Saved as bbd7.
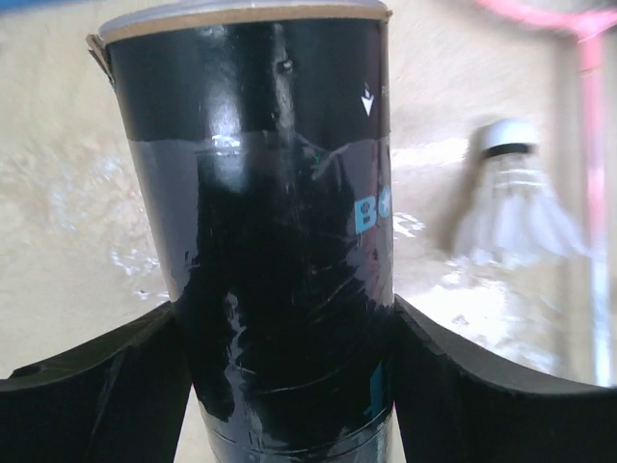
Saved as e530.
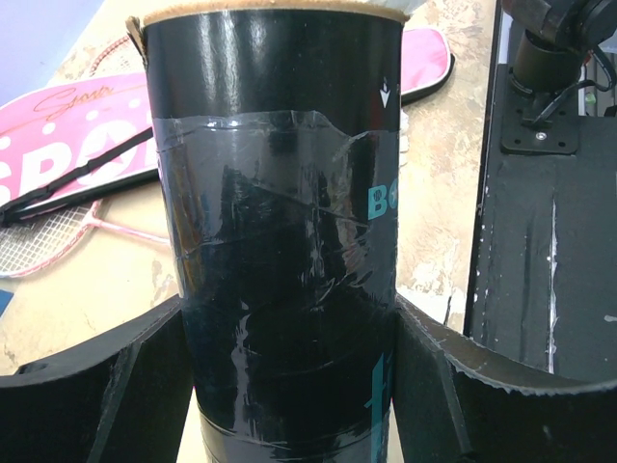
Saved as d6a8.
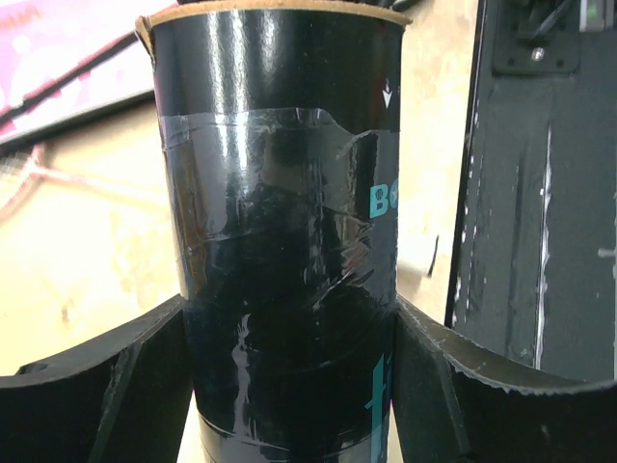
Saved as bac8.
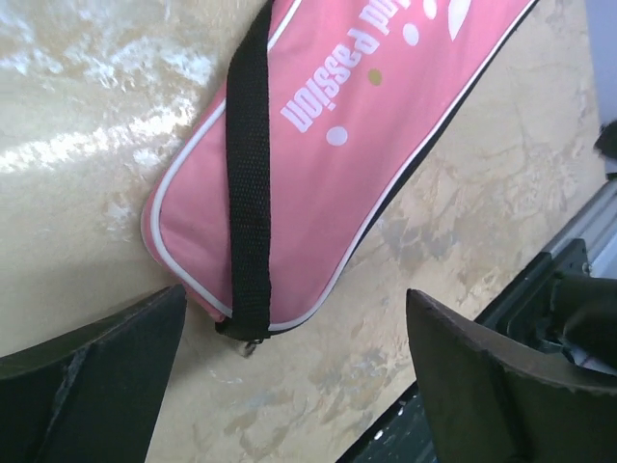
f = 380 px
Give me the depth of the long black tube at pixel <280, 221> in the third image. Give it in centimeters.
I'd estimate 8.3 cm.
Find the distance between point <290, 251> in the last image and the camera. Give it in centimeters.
Estimated at 17.0 cm.
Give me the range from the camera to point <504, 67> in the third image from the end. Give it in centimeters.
Looks like 43.6 cm.
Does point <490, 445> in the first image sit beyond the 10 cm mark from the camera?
no
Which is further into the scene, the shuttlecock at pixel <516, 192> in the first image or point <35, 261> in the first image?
Point <35, 261> in the first image is the more distant one.
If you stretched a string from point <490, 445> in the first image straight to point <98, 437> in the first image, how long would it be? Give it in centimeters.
~7.2 cm
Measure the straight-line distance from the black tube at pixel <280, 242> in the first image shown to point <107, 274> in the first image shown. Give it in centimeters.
About 21.5 cm.
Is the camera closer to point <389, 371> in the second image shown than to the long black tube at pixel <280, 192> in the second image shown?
no
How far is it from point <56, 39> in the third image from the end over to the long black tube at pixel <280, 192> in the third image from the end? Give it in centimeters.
81.1 cm
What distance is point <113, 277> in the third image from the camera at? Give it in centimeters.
Around 36.5 cm.
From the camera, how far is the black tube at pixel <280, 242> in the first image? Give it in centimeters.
It's 8.4 cm away.
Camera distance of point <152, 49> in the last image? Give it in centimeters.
Approximately 16.5 cm.
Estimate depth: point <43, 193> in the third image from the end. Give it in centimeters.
Depth: 46.7 cm.
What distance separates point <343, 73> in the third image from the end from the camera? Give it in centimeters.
7.7 cm, roughly.
